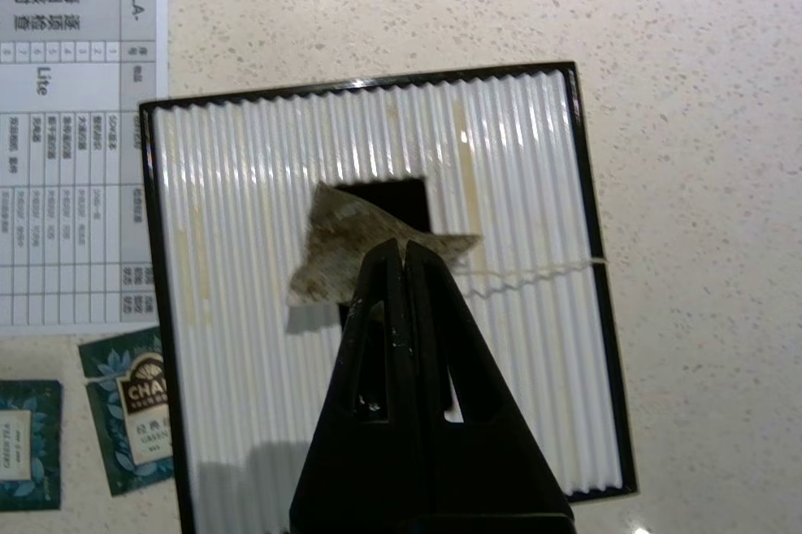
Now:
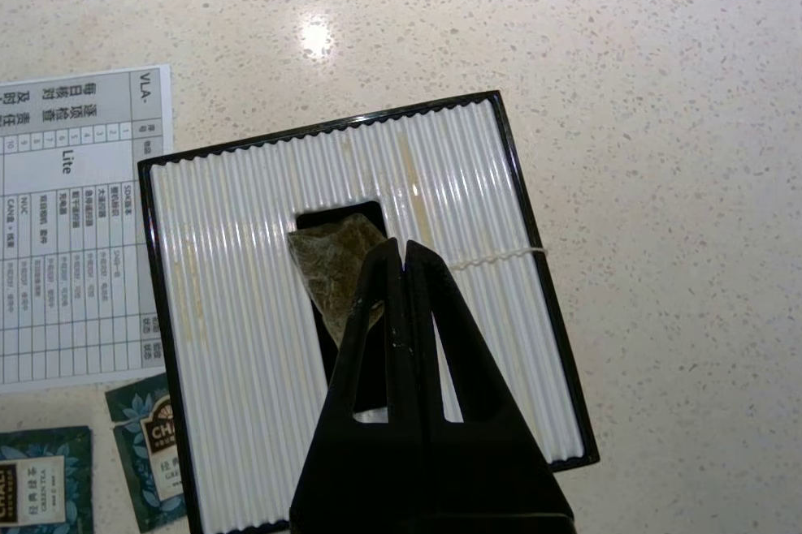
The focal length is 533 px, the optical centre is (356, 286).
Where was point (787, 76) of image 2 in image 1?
out of view
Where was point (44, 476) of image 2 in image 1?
[7, 431]
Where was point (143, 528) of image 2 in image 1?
[115, 491]
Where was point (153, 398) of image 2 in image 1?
[132, 355]
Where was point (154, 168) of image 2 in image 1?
[158, 111]
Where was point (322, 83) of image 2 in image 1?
[341, 21]
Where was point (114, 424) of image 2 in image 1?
[87, 380]
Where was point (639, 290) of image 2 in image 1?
[654, 283]
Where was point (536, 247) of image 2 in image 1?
[596, 251]
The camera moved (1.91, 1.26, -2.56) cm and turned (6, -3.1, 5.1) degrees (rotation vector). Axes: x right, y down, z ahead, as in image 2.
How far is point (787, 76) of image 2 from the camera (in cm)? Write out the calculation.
Same point in image 1: out of view, so can't triangulate
Estimated depth ≈ 35.3 cm
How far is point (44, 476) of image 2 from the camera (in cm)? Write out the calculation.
Same point in image 1: (7, 431)
Lens distortion: small
With the camera's turn undone = (7, 431) rotated by (-6, 3.1, -5.1) degrees = (51, 517)
Shift in y = 517 - 476 = 41 px
Pixels from centre = 517 - 286 = 231 px
Depth = (focal length × move down - pixels from centre × move ahead) / shift = (533 × 1.26 - 231 × (-2.56)) / 41 = (671.58 - (-591.36)) / 41 = 1262.94 / 41 = 30.8 cm
